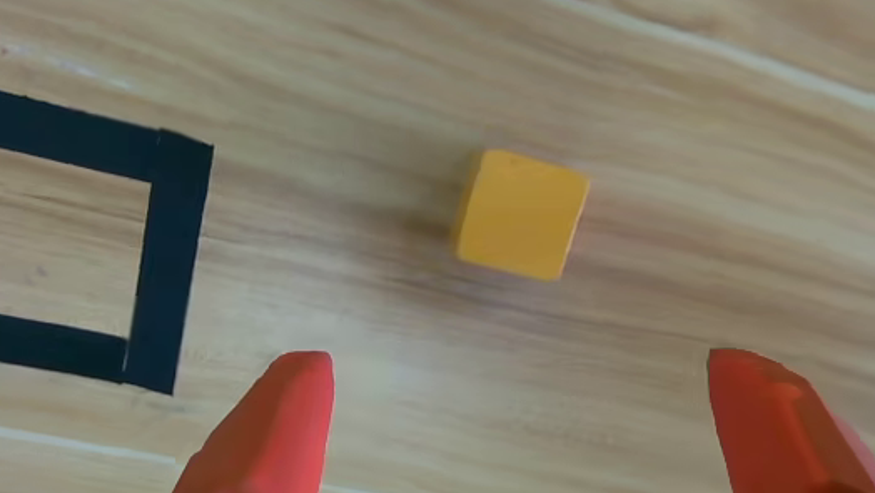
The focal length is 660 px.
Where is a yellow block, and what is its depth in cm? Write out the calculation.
Location: (521, 214)
Opposite edges: (503, 271), (534, 160)
Apparent span = √((534 - 503)² + (271 - 160)²) = 115 px
Real span ≈ 3.9 cm
Distance = focal length × real span / apparent span = 660 × 3.9 / 115 = 22.4 cm
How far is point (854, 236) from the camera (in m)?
0.29
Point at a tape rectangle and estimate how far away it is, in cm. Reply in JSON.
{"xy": [167, 256], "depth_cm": 25.2}
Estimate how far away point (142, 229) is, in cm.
24.8
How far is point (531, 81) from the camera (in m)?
0.25
